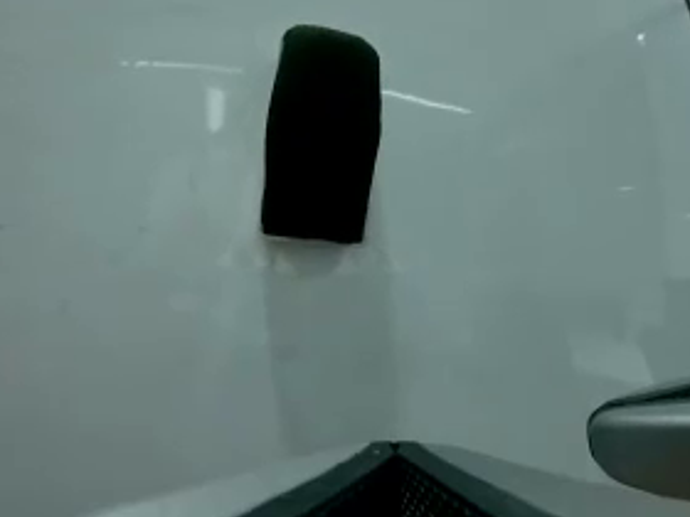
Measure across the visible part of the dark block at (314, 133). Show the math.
Real size ≈ 6.0 cm
Edges: (268, 128), (378, 140)
Apparent size = √((378 − 268)² + (140 − 128)²) = 111 px
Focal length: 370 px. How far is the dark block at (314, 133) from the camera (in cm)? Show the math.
Depth = focal length × real size ÷ apparent size = 370 × 6.0 ÷ 111 = 20.0 cm
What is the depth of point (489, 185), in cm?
24.5
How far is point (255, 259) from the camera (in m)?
0.182
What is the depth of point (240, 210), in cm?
18.0
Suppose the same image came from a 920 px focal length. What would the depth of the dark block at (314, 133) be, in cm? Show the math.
Depth = focal length × real size ÷ apparent size = 920 × 6.0 ÷ 111 = 49.7 cm
